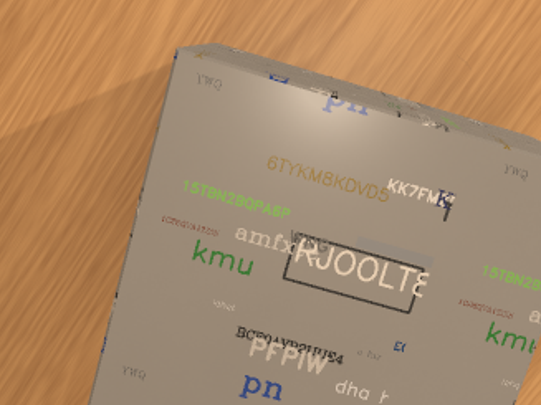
What's the length of the vector from the box at x=335, y=276 to pixel x=7, y=40?

Approximately 5.3 inches.

What is the Euclidean distance between pixel x=14, y=134 and pixel x=20, y=347?

Approximately 2.9 inches.

Tell me the distance from the viewpoint to the box at x=335, y=276.

Approximately 7.7 inches.

What depth does the camera see pixel x=187, y=369 at?

Approximately 8.0 inches.

Which is farther from the spot the photo was taken from, pixel x=205, y=129 or pixel x=14, y=134?

Pixel x=14, y=134.

